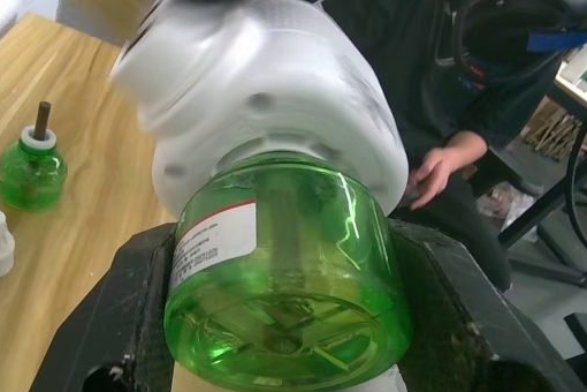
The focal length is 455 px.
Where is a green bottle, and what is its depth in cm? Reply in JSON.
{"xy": [287, 274], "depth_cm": 6.4}
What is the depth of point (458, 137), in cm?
94.3
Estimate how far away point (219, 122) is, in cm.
9.1
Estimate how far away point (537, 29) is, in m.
0.252
